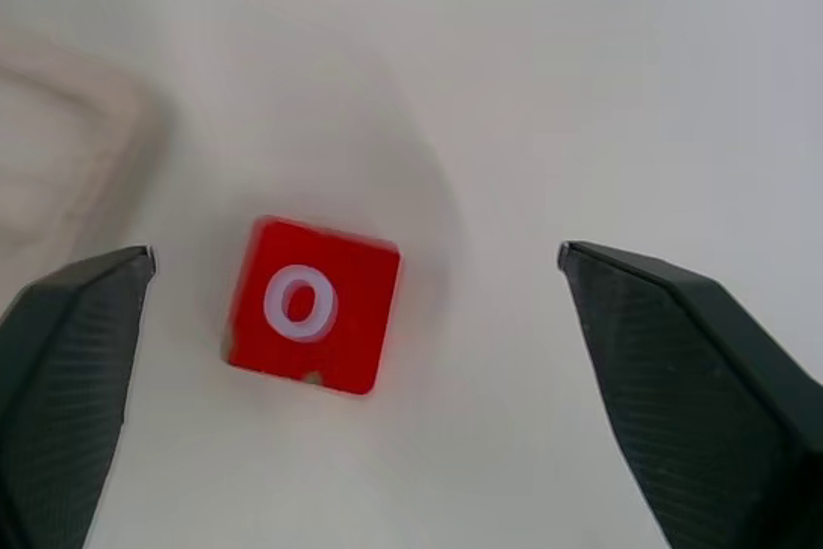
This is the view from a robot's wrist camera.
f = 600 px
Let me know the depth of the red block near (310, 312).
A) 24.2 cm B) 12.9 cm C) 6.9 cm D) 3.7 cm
B
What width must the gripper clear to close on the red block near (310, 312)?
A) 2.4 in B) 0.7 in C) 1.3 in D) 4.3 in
C
